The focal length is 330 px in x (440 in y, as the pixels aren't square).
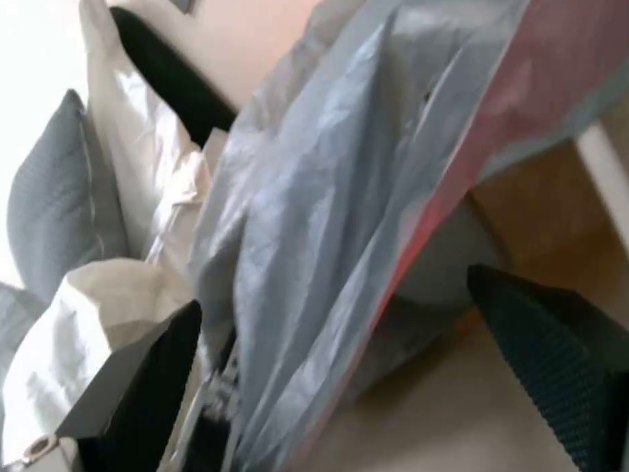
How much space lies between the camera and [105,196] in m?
0.676

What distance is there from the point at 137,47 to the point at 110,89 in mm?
103

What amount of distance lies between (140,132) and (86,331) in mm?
450

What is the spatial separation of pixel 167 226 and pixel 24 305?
23.5cm

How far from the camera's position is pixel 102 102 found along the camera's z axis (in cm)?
70.1

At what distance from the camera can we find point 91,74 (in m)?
0.689

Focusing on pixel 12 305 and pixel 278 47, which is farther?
pixel 278 47

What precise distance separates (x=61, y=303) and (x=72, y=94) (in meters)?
0.449

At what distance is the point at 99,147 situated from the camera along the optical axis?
69.1 cm

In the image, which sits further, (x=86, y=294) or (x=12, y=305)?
(x=12, y=305)

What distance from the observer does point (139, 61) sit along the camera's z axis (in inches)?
29.53

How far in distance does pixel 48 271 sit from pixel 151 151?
0.852 feet

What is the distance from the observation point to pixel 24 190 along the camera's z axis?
25.48 inches

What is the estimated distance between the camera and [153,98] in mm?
717

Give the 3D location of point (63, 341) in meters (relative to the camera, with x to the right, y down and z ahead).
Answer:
(-0.286, 0.090, 0.370)

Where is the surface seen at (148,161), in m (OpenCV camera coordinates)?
(-0.361, -0.121, 0.714)

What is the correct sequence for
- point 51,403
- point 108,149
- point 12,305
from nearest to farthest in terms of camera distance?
point 51,403, point 12,305, point 108,149

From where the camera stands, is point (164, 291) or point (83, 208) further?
point (83, 208)

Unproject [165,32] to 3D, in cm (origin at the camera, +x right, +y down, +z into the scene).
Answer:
(-35.1, -35.9, 77.2)

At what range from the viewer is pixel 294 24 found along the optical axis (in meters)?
0.701

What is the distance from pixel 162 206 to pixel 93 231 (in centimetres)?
12.9

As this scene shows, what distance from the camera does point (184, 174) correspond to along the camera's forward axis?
68.6 centimetres

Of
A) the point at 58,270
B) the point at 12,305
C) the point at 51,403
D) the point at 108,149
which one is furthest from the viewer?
the point at 108,149
